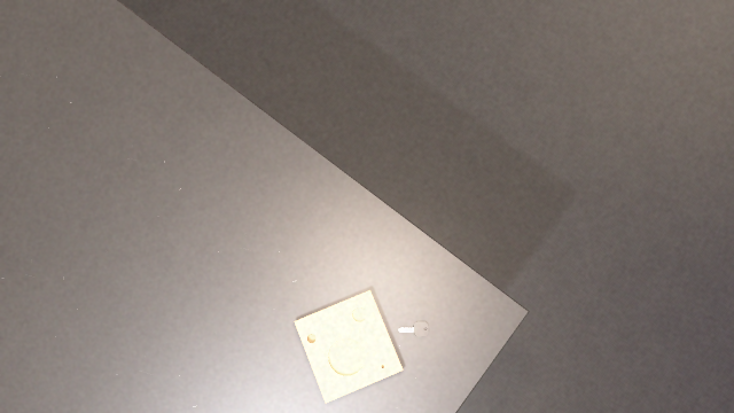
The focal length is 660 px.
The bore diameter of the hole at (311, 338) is 1 cm.
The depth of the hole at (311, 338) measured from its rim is 1 cm.
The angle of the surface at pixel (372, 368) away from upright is 90°.
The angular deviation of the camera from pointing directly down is 11°.
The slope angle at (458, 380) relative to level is 0°.
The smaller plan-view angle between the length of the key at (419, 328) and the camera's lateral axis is 3°.
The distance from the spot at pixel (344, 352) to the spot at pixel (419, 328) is 10 cm.
